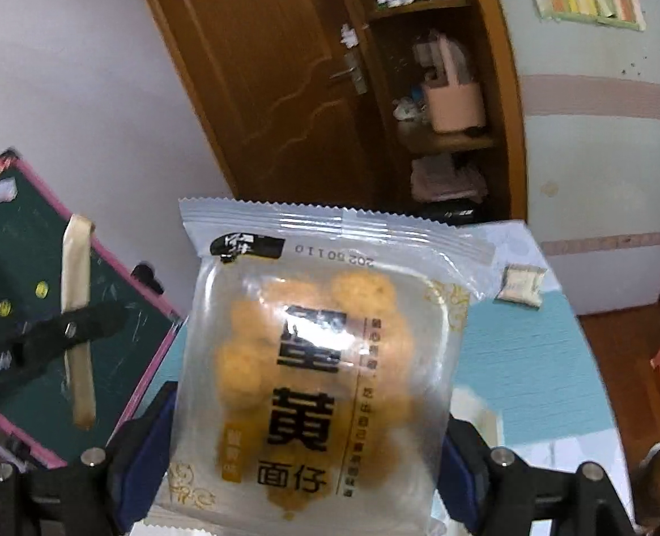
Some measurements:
farther item, the spot at pixel (249, 437) vs the spot at pixel (131, 236): the spot at pixel (131, 236)
camera depth of the spot at pixel (99, 200): 95.3 centimeters
the spot at pixel (532, 230) observed depth: 95.6 centimeters
est. distance the spot at pixel (532, 230) to the spot at pixel (125, 92): 154.2 centimeters
the spot at pixel (390, 60) distance from lens: 125.3 centimeters
farther from camera (the spot at pixel (440, 284) vs the spot at pixel (125, 92)): the spot at pixel (125, 92)
Euclidean distance the spot at pixel (440, 284) to the spot at pixel (131, 236): 123.8 centimeters
